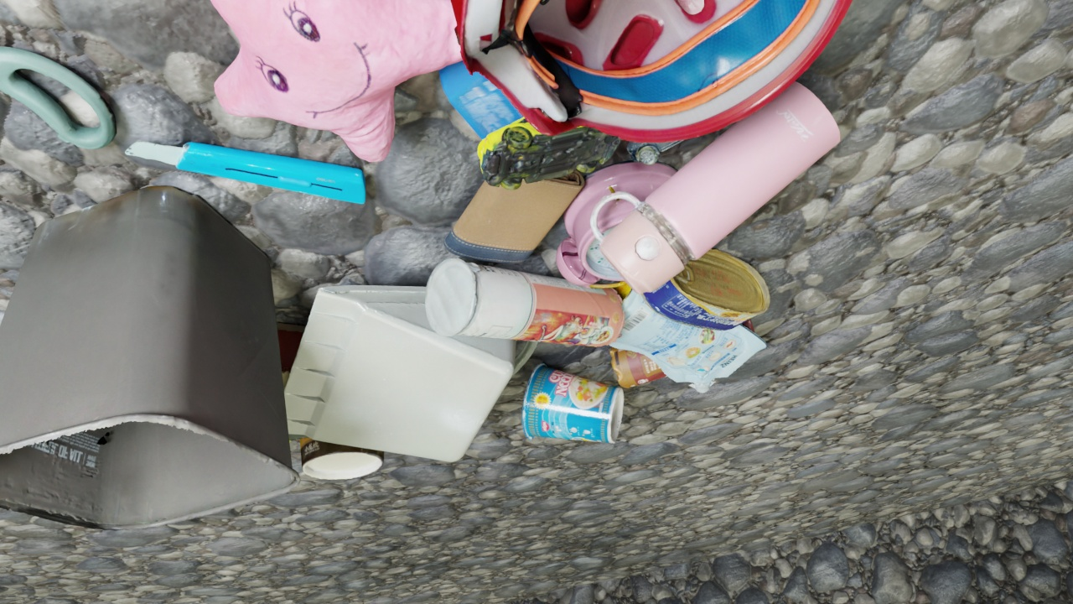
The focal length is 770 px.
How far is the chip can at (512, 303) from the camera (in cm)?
76.2
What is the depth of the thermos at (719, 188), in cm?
61.6
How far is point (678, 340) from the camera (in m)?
0.859
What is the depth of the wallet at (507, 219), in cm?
68.4
